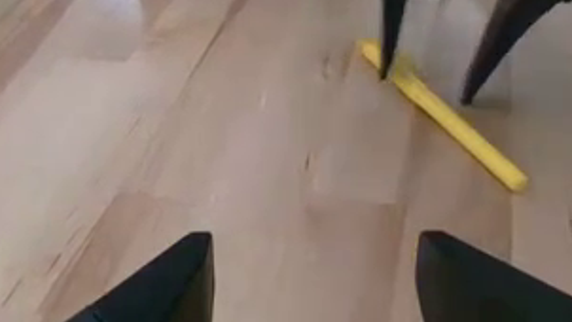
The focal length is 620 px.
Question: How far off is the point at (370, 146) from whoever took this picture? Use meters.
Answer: 0.320 m

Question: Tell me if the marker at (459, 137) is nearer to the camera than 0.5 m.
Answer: yep

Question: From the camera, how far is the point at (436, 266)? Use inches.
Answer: 3.8 in

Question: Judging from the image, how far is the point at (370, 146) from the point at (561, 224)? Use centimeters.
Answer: 9.7 cm

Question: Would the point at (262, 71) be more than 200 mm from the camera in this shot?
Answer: yep

